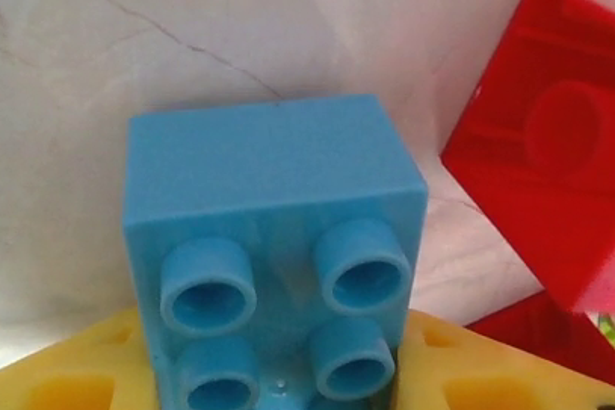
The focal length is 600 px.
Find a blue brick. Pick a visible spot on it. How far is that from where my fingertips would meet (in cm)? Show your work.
Where the fingertips would meet: pixel (278, 344), depth: about 9.3 cm
Blue brick: pixel (274, 215), depth: about 6.0 cm
Forward = object depth - fingertip depth = 6.0 - 9.3 = -3.3 cm
Right of the fingertips: about -0.1 cm
Down from the fingertips: about -2.6 cm
Distance = sqrt(forward^2 + right^2 + down^2) = sqrt((-3.3)^2 + (-0.1)^2 + (-2.6)^2) = 4.2 cm
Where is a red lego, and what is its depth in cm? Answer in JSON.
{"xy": [606, 141], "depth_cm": 6.7}
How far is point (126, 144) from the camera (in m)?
0.08
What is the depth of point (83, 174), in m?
0.08
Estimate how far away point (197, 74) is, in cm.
7.6
